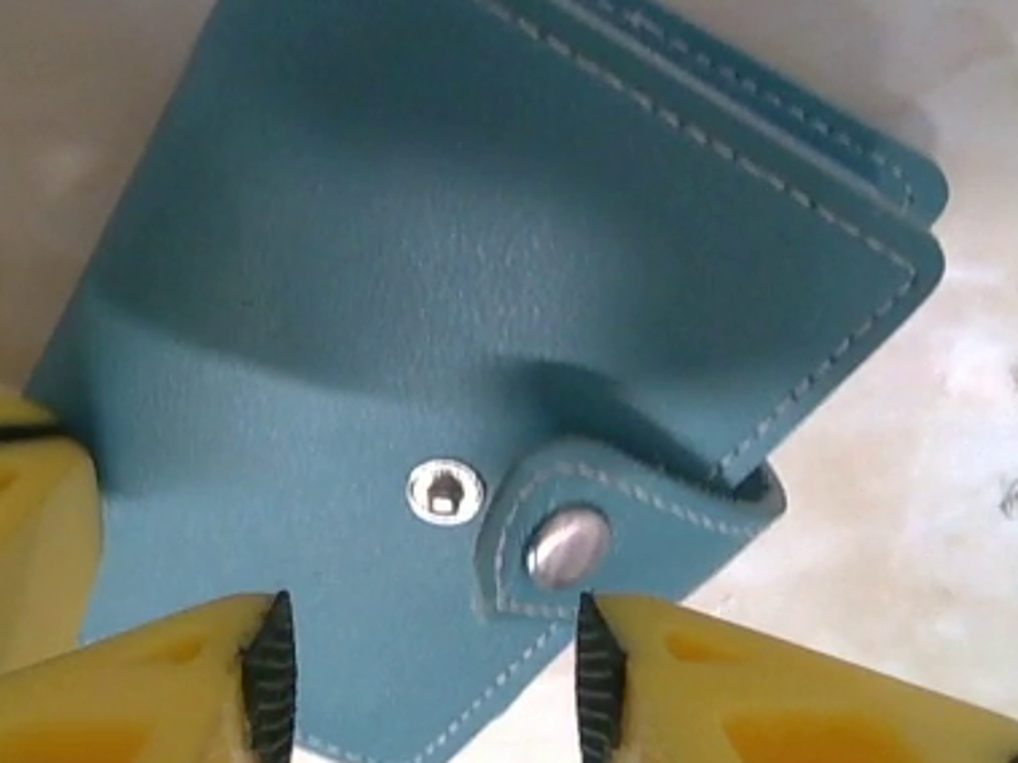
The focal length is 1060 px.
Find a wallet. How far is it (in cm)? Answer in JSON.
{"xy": [479, 272], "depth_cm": 10.4}
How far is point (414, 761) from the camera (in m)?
0.145
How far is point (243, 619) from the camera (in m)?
0.083
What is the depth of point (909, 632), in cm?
15.8
